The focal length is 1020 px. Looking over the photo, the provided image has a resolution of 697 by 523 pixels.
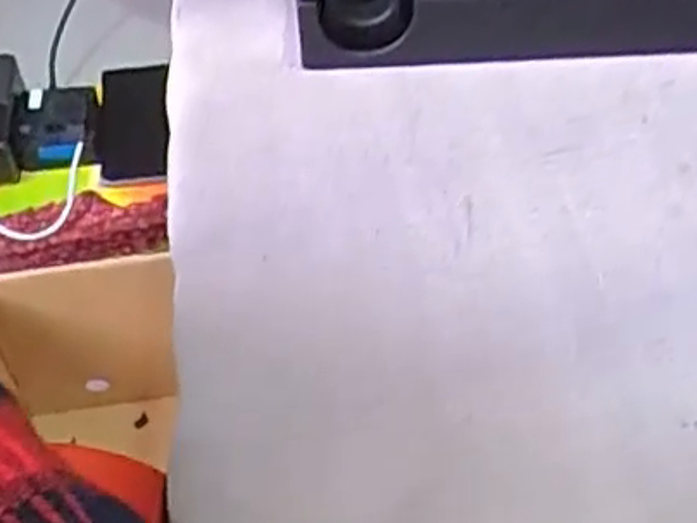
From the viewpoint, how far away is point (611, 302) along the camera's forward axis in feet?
1.014

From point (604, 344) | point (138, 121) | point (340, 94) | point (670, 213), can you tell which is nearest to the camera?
point (604, 344)

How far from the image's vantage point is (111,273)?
2.603 feet

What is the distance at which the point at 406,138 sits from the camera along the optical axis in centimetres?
36.3

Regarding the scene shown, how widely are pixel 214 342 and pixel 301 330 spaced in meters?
0.027

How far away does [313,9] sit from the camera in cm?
37.5

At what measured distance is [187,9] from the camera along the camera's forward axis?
41.3cm

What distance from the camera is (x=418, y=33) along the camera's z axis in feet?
1.246

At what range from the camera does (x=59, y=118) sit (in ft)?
3.175

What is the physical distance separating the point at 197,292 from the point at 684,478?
0.157m

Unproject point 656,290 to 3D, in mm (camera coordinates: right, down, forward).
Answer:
(95, 9, 312)

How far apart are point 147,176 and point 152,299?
0.565 feet

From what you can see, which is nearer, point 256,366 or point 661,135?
point 256,366

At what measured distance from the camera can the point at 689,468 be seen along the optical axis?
274mm

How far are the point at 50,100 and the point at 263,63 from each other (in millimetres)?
644

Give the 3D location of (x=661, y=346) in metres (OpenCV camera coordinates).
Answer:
(0.092, 0.025, 0.299)

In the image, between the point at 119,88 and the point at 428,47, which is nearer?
the point at 428,47

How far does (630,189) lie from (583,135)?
0.105 feet

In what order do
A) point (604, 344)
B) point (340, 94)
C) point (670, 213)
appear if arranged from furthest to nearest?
point (340, 94) > point (670, 213) > point (604, 344)

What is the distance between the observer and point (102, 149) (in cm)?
99.4

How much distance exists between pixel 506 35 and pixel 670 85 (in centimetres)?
6.4

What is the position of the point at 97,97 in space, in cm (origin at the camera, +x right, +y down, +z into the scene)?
(-25.2, -16.4, 102.9)

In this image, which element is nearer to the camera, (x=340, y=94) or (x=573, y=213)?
(x=573, y=213)
